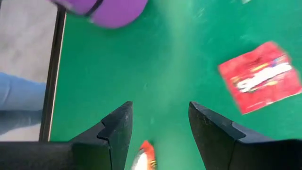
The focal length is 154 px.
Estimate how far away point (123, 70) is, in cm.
25.4
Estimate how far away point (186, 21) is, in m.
0.240
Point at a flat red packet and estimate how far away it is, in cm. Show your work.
Pixel: (259, 82)
Opposite edges: (248, 52), (272, 102)
Size in the image = sqrt((272 - 248)^2 + (102 - 52)^2) = 55 px
True size: about 7.2 cm
Depth = focal length * true size / size in the image = 154 * 7.2 / 55 = 20.2 cm
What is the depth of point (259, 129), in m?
0.198
